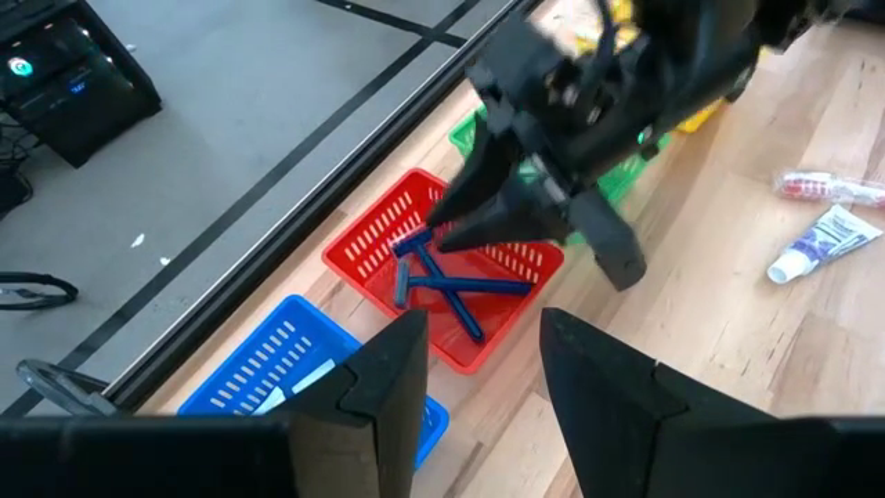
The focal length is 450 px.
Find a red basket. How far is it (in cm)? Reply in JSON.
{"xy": [361, 257], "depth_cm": 37.8}
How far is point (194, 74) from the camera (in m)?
2.174
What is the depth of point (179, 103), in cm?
206.5
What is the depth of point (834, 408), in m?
0.292
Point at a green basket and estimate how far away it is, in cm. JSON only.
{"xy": [459, 137], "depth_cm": 40.1}
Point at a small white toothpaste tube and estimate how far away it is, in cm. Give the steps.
Location: (840, 233)
Edges: (811, 227), (828, 260)
Apparent size = √((828 − 811)² + (260 − 227)²) = 37 px
Actual size ≈ 2.8 cm
Depth = focal length × actual size ÷ apparent size = 450 × 2.8 ÷ 37 = 34.1 cm
